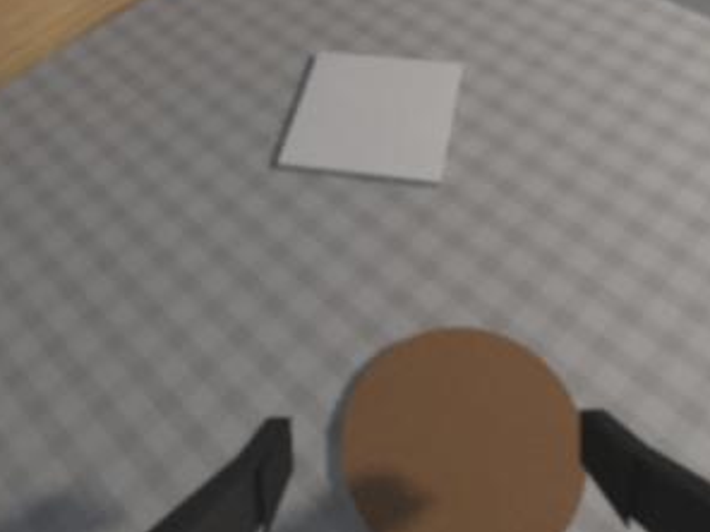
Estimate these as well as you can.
### Report the depth value at the tile at [372, 118].
28.4 cm

### Which would the camera see as farther away: the coaster at [464, 454] or pixel [265, 224]?
pixel [265, 224]

### Give me the range from the camera to pixel [183, 363].
23.3 cm

### How far away does pixel [113, 444] sit from the point where this was shot?
21.9 cm

### Depth to pixel [368, 171], please.
26.7 cm

### Am I right that pixel [490, 324] is closer to the camera than pixel [56, 1], or not? (Y/N)
Y

